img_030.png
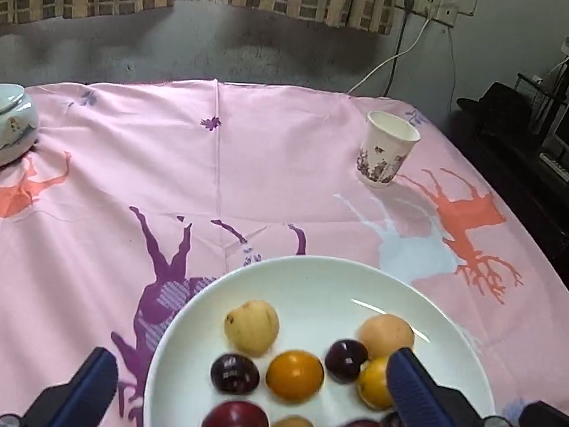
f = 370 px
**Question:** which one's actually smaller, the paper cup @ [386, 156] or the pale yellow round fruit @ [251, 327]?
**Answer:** The pale yellow round fruit.

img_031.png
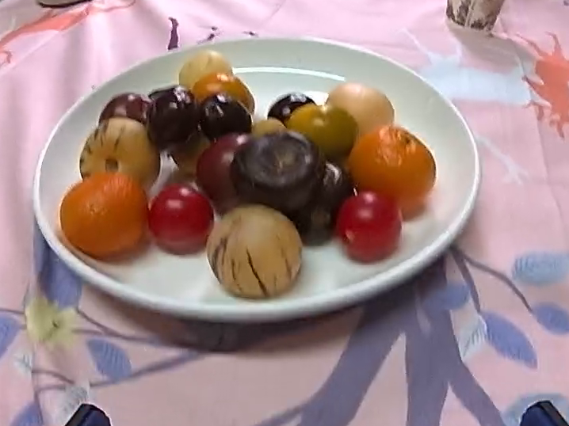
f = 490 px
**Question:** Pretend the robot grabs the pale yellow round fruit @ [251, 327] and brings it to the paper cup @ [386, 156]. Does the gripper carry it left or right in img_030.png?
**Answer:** Right.

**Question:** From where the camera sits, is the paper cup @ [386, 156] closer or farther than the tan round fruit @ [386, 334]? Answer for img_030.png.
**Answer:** Farther.

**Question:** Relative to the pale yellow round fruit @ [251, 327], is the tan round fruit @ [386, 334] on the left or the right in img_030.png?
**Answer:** Right.

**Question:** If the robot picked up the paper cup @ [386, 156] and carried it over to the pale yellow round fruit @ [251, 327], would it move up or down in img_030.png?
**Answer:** Down.

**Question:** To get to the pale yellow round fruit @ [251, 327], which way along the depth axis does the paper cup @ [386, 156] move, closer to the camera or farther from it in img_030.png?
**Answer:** Closer.

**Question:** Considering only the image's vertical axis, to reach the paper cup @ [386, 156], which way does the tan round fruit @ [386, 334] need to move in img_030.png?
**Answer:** Up.

